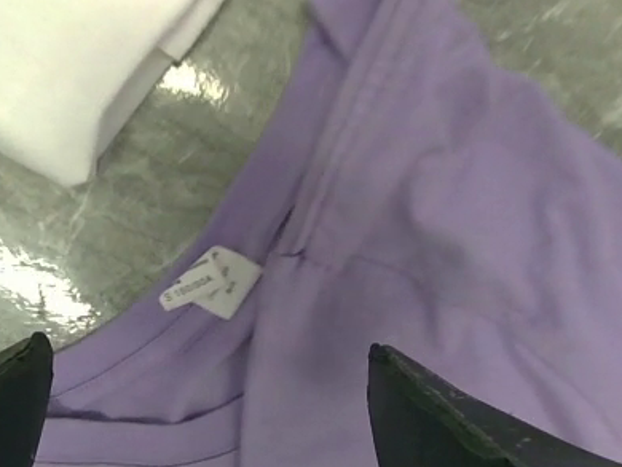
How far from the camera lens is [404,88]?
236mm

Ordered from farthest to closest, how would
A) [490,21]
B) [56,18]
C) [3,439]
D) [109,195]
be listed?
1. [490,21]
2. [109,195]
3. [56,18]
4. [3,439]

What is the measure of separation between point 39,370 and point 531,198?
0.637 ft

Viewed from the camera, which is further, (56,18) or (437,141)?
(437,141)

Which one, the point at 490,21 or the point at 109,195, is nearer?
the point at 109,195

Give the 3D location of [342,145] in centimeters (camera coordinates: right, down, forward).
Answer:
(1.1, -3.2, 23.4)

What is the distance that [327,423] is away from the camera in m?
0.25

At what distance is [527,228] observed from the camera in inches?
10.05

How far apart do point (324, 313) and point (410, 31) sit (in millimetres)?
107

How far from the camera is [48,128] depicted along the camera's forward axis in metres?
0.18

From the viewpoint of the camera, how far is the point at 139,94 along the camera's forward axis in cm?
20.4

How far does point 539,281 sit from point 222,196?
13.1cm

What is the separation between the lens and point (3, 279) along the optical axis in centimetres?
21.5

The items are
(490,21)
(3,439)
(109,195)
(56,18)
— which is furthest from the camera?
(490,21)

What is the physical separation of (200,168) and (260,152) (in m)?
0.02

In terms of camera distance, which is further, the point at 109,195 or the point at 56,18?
the point at 109,195

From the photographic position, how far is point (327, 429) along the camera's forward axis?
0.824 ft

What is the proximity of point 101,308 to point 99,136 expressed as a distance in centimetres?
6.9

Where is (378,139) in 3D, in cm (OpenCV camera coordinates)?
(2.4, -3.4, 23.7)

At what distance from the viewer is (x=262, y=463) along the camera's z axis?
9.75 inches

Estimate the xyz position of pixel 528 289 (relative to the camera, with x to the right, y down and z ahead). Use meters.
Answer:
(0.086, 0.023, 0.259)

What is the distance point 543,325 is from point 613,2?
12.3 cm

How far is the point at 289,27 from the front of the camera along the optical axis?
22.3cm
